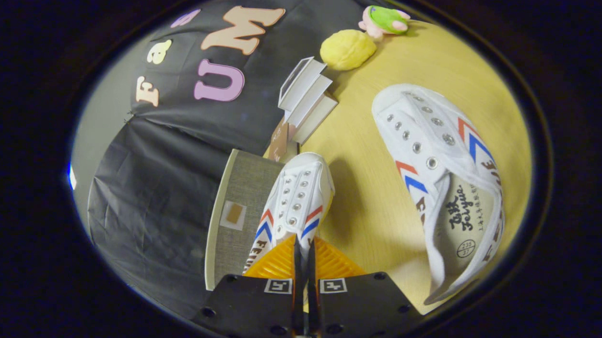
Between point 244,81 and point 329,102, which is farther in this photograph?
point 244,81

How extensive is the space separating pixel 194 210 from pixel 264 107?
825 mm

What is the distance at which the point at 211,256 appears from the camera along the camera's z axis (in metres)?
0.135

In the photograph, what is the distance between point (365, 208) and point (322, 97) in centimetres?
30.1

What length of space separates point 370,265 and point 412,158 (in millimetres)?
148

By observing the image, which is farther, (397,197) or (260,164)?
(260,164)

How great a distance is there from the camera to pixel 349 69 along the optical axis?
310 millimetres

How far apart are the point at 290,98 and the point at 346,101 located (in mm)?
138

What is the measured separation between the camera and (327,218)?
0.806 ft

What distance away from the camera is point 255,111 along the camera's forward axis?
920 mm

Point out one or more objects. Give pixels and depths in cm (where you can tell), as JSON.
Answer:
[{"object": "storage box", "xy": [235, 208], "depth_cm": 19.4}, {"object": "held shoe", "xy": [297, 199], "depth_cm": 15.2}, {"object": "green toy", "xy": [384, 19]}]

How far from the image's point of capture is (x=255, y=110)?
35.95 inches

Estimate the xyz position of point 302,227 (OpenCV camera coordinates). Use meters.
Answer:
(0.001, 0.058, 0.129)

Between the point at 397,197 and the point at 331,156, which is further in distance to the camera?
the point at 331,156

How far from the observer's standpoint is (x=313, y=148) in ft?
1.231

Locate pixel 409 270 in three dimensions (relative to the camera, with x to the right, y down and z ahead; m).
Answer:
(0.108, 0.115, 0.095)

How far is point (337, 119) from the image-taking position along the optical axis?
1.070 feet

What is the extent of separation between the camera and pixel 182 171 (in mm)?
821
